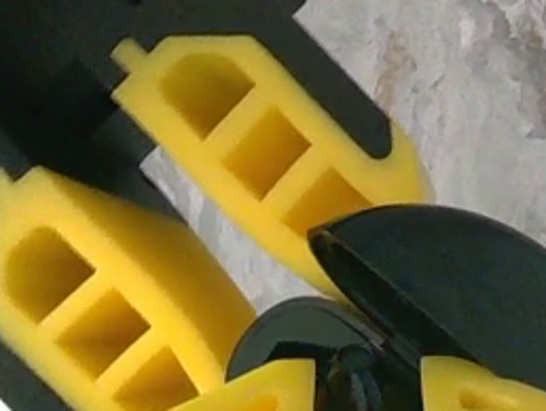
In this photo, of the spot at pixel x=39, y=183 and the spot at pixel x=354, y=28, the more distant one is the spot at pixel x=354, y=28.
In this photo, of the spot at pixel x=89, y=111 and the spot at pixel x=20, y=187, the more distant one is the spot at pixel x=89, y=111.
From where the picture was taken, the spot at pixel x=331, y=331 is about ten centimetres away.
Seen from the camera, the spot at pixel x=284, y=37 lies at a depth of twelve centimetres.
The spot at pixel x=398, y=310 lies at roughly ten centimetres from the camera.
